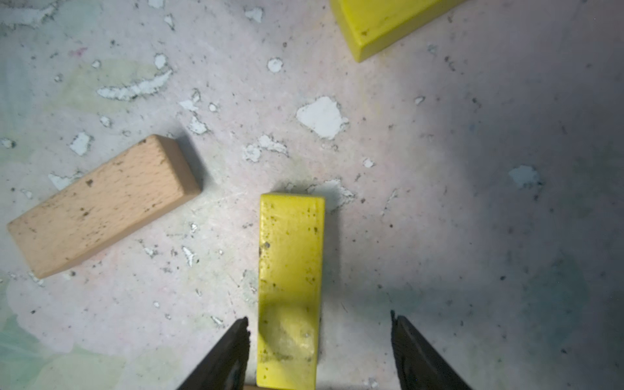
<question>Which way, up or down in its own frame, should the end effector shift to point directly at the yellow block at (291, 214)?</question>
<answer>Move the gripper up.</answer>
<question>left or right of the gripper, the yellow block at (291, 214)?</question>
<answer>Looks like left.</answer>
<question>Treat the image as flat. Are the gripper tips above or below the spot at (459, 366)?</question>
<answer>The gripper tips appear above the spot at (459, 366) in the image.</answer>
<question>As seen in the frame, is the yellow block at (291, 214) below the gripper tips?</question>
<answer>No.</answer>
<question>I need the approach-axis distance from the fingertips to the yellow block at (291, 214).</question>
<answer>0.9 inches from the fingertips.</answer>
